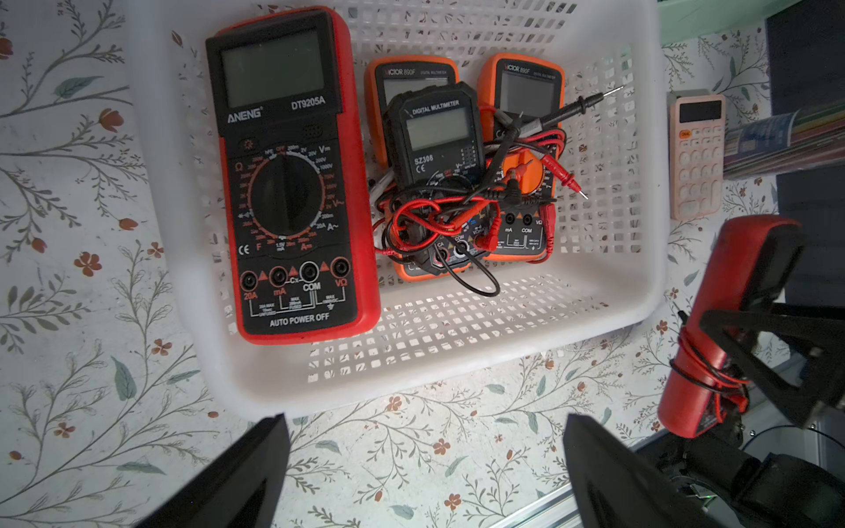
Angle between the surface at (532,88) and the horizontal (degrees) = 2 degrees
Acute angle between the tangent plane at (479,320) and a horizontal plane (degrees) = 75 degrees
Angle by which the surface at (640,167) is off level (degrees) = 74 degrees
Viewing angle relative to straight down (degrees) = 16 degrees
